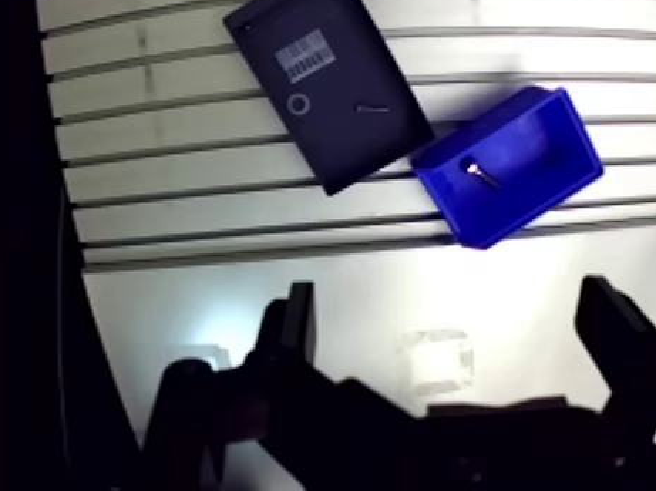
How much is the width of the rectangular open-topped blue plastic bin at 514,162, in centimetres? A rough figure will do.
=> 12 cm
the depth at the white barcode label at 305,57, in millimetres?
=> 526 mm
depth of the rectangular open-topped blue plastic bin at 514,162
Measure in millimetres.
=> 581 mm
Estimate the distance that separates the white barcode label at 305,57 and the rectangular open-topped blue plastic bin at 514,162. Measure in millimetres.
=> 252 mm
